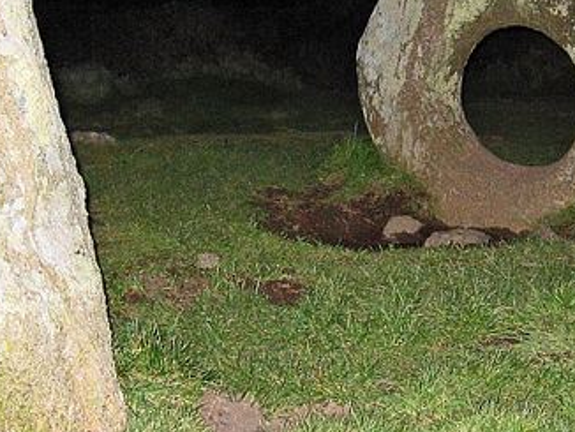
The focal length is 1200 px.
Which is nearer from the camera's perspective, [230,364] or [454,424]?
[454,424]

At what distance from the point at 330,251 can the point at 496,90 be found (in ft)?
32.6

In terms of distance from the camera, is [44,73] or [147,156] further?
[147,156]

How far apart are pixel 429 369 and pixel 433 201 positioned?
13.3 feet

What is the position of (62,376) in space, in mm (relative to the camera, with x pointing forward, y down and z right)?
(4662, 610, -858)

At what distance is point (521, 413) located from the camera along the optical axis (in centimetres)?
520

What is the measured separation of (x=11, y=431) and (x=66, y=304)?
510mm

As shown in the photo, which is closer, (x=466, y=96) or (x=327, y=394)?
(x=327, y=394)

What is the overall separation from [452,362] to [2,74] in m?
2.64

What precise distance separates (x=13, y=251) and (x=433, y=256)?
4.00 m

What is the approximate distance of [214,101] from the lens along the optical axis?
657 inches

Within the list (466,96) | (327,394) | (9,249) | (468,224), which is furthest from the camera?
(466,96)

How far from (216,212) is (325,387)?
365cm

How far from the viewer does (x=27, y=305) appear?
456cm

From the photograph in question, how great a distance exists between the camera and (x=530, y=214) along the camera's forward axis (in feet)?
30.9

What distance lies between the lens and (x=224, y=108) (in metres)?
16.3

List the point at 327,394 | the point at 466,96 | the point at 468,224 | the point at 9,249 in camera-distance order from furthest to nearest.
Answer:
the point at 466,96 > the point at 468,224 > the point at 327,394 > the point at 9,249

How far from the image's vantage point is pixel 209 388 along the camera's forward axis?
5.76 metres

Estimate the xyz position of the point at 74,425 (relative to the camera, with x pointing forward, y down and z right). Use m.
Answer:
(4.70, 0.80, -0.81)

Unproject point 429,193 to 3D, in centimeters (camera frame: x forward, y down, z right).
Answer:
(982, -19, 116)

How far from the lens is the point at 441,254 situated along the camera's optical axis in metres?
8.07

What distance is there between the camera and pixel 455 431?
5.10m

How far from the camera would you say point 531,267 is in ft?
24.8
